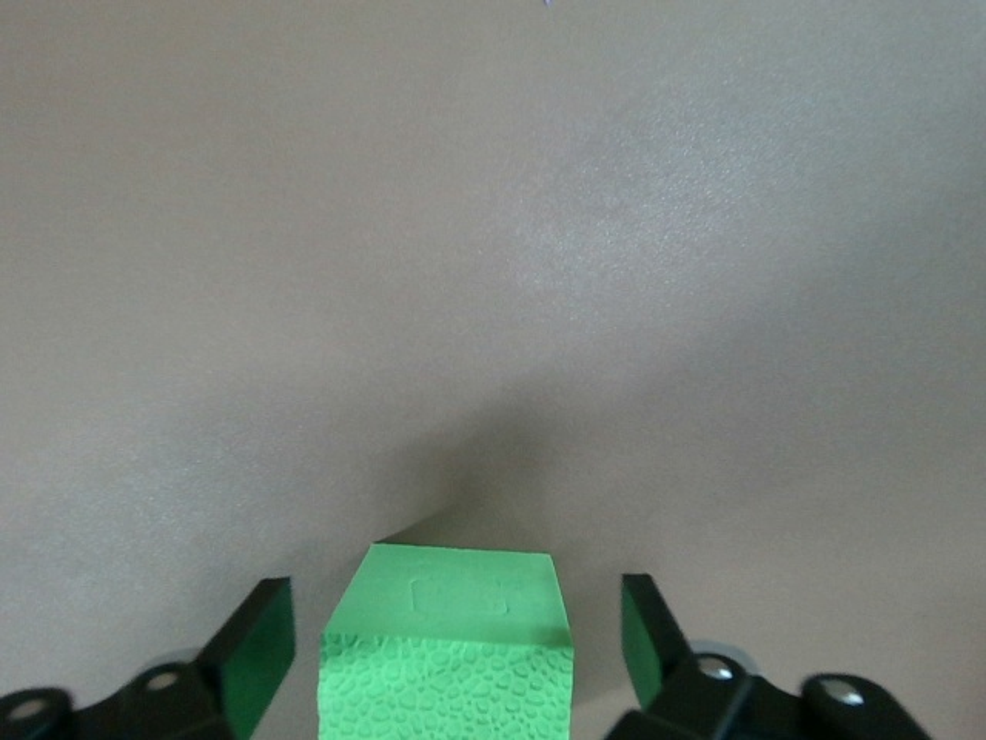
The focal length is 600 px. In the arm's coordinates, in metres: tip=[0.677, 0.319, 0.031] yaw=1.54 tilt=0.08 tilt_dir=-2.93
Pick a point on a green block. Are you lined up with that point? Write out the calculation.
Green block: at (447, 643)
Going straight down, the gripper lands at: (457, 589)
Gap right in the image ≈ -0.001 m
Gap up in the image ≈ -0.001 m
Image right, in the arm's axes = (cos(yaw), sin(yaw)) = (cos(1.54), sin(1.54)) = (0.031, 1.000)
Image up, in the arm's axes = (-sin(yaw), cos(yaw)) = (-1.000, 0.031)
Move = gap right × image right + gap up × image up = -0.001 × (0.031, 1.000) + (-0.001) × (-1.000, 0.031) = (0.001, -0.001) m
New position = tip + move = (0.677, 0.319) + (0.001, -0.001) = (0.678, 0.318) m
Length of the move = √(0.001² + (-0.001)²) = 0.001 m
Lined up (within 0.02 m)? 0.001 < 0.02, so yes
